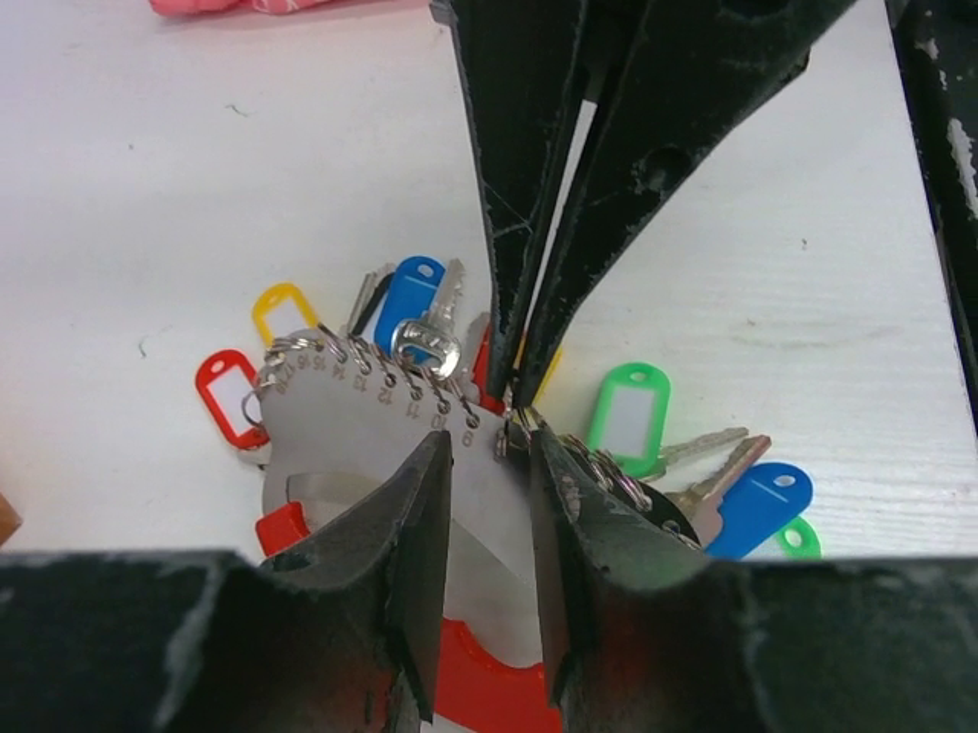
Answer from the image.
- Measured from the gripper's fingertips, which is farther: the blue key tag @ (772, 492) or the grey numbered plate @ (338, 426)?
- the blue key tag
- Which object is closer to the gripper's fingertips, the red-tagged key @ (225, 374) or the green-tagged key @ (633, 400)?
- the green-tagged key
